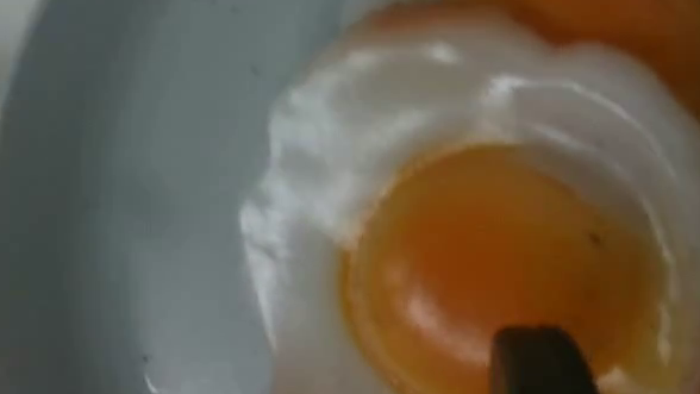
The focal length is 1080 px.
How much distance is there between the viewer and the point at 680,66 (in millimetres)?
136

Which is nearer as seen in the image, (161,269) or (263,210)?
(263,210)

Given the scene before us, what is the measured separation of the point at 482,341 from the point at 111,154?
73 millimetres

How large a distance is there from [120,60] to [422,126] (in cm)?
5.6

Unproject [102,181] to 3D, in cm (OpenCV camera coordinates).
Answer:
(-4.2, -0.3, 18.0)

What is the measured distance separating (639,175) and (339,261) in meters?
0.043

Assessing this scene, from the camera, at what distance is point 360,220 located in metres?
0.149

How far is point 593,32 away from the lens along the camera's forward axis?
0.448 feet

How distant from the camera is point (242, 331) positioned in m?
0.179

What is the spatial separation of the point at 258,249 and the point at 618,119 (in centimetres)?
5.6

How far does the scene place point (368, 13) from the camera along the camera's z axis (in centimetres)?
15.3

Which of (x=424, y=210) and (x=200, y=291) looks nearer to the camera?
(x=424, y=210)

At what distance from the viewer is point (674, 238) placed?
13.4 centimetres

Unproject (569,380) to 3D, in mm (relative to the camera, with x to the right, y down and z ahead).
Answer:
(20, 17, 101)

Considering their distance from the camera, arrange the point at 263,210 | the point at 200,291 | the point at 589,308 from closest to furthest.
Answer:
1. the point at 589,308
2. the point at 263,210
3. the point at 200,291

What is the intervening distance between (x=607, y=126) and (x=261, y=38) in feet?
0.193

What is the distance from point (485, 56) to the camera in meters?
0.138

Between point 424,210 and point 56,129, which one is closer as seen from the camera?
point 424,210

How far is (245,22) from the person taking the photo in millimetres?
168

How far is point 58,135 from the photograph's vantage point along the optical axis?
174mm

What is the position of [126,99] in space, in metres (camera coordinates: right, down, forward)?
(-0.037, -0.016, 0.175)

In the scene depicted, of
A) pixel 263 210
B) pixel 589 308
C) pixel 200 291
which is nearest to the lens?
pixel 589 308

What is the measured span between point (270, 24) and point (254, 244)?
0.114 ft
